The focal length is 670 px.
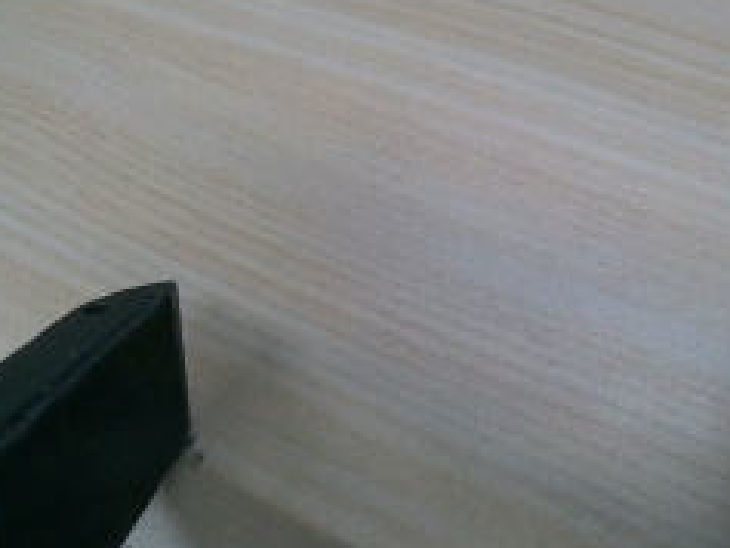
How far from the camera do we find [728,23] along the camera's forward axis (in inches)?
4.95

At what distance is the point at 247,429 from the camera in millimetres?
103

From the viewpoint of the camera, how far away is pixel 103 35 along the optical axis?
5.49 inches

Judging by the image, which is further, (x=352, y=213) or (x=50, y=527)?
(x=352, y=213)

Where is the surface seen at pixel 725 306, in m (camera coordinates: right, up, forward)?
(0.058, -0.005, 0.102)

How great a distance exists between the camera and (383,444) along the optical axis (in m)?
0.100

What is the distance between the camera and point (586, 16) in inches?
5.11

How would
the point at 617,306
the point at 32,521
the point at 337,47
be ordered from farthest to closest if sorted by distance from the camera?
1. the point at 337,47
2. the point at 617,306
3. the point at 32,521

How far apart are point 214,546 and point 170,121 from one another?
75 millimetres

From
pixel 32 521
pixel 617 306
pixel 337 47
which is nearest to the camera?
pixel 32 521

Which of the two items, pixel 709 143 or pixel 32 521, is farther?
pixel 709 143

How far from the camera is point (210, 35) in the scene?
0.137m

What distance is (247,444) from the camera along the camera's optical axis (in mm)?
102

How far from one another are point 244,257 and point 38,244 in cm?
3.6

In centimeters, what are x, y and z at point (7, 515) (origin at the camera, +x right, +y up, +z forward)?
(-2.9, -2.0, 5.9)

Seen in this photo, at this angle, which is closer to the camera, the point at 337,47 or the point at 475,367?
the point at 475,367

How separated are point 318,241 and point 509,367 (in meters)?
0.038

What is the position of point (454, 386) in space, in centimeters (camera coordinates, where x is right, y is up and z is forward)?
(1.4, -1.7, 10.2)

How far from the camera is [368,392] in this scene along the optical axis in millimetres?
103

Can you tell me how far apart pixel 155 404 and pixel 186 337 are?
3.1 centimetres

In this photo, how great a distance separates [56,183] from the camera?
125 millimetres

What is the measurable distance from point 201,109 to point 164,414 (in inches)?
2.63
